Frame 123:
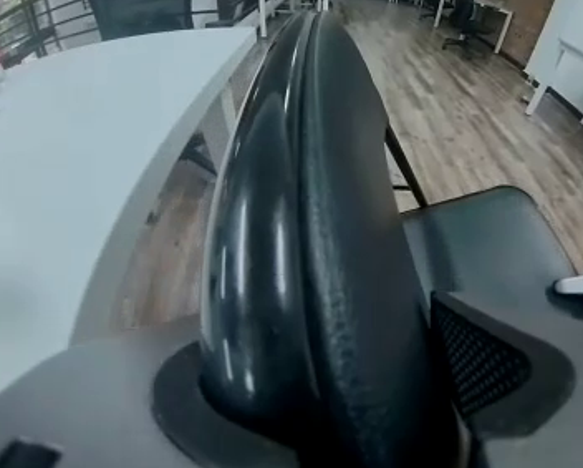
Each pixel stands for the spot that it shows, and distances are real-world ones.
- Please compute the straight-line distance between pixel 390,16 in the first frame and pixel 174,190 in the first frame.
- Somewhere around 16.1 ft.
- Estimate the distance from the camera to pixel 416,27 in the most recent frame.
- Its depth is about 9.5 ft.
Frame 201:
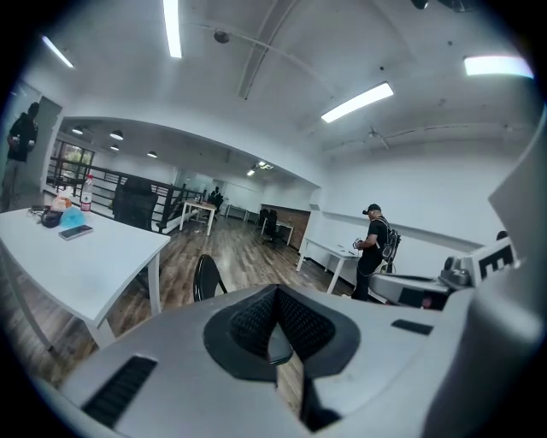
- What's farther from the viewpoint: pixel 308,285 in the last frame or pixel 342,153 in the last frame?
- Pixel 342,153 in the last frame is further away.
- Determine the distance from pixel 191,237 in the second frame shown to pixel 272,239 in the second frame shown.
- About 8.3 ft, straight-line.
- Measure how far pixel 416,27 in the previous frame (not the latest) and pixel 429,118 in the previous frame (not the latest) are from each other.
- That's roughly 10.5 ft.
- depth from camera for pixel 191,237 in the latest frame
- Depth: 8.9 ft.
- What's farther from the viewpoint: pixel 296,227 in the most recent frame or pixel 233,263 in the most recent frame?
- Pixel 296,227 in the most recent frame is more distant.
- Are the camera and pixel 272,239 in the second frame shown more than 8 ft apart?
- Yep.
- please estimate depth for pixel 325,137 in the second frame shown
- It's roughly 9.8 ft from the lens.
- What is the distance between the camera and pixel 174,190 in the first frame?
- I'd say 4.3 ft.
